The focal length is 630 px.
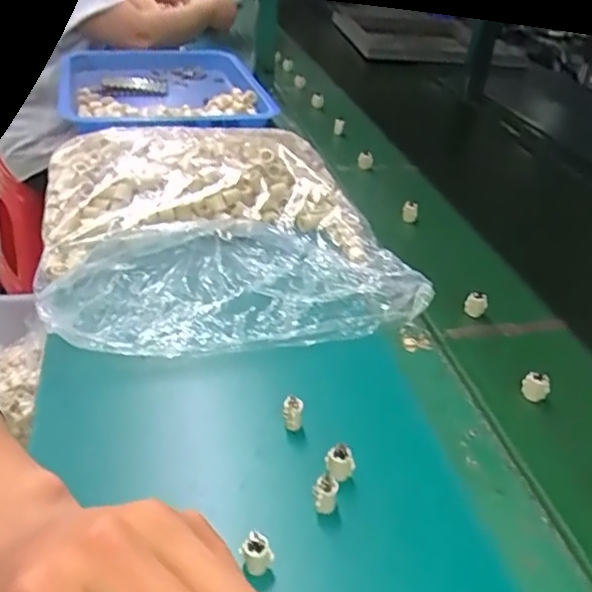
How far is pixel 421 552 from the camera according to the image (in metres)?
0.40

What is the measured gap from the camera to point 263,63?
125.4 cm

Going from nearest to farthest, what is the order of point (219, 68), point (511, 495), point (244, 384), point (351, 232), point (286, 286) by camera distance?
point (511, 495) → point (244, 384) → point (286, 286) → point (351, 232) → point (219, 68)

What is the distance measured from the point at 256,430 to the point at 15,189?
1281 millimetres

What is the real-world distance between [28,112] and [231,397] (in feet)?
3.86

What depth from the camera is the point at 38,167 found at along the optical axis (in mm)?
1497

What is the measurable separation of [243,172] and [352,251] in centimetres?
18.5

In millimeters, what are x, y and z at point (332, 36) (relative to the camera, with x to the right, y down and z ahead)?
(129, -917, 2240)

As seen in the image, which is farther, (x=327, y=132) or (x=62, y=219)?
(x=327, y=132)

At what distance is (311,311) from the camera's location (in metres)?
0.61

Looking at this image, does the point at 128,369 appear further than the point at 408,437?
Yes

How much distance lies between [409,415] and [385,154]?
53.7 centimetres

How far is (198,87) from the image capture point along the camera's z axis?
1227 millimetres

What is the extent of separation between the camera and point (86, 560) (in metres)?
0.18

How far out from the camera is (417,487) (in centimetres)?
44.4

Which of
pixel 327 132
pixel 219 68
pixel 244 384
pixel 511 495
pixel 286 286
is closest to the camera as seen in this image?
pixel 511 495

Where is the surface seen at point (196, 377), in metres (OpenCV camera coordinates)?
(-0.087, 0.071, 0.552)

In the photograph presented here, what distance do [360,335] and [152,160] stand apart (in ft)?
1.21

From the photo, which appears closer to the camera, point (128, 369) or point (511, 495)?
point (511, 495)

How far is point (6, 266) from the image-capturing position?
1.84 m

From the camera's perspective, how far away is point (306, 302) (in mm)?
615

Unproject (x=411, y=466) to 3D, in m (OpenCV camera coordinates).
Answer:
(0.084, 0.123, 0.459)

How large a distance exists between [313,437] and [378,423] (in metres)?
0.05
